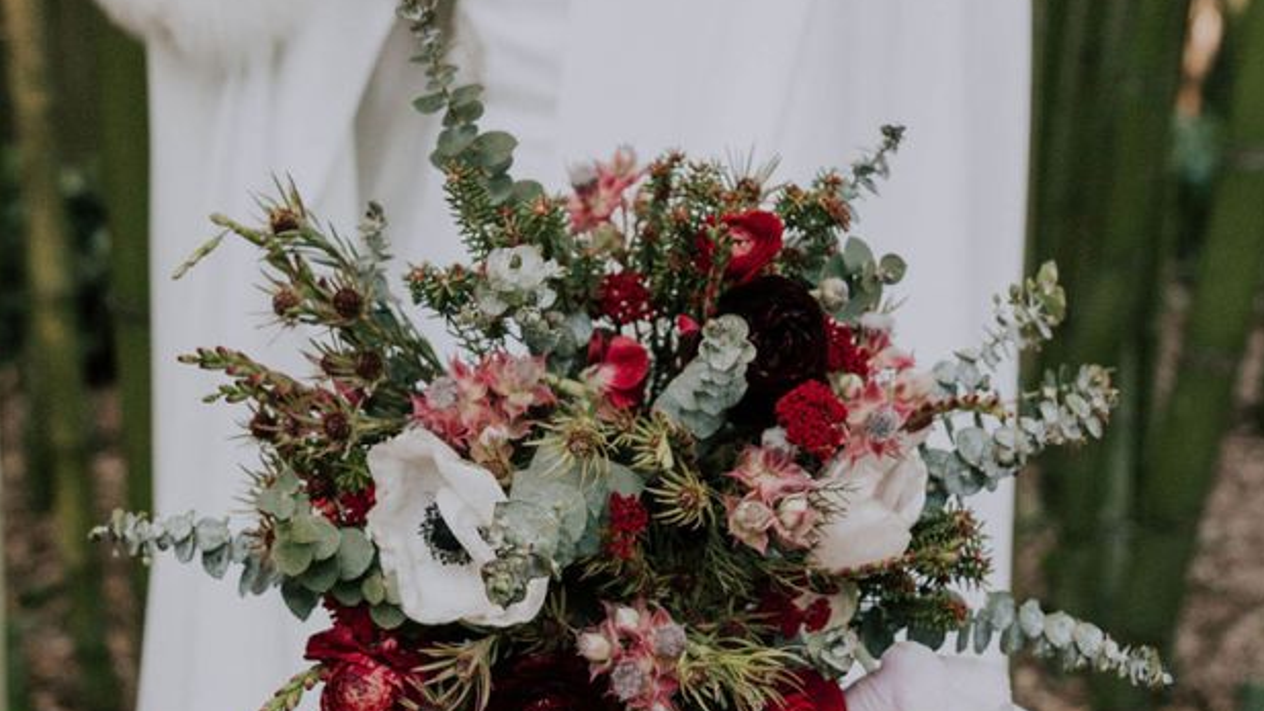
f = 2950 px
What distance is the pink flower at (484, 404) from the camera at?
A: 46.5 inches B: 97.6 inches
A: 46.5 inches
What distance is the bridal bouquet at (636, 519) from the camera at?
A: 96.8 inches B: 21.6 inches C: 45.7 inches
C: 45.7 inches
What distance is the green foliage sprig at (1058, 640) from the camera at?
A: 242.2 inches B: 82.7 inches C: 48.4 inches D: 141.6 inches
C: 48.4 inches
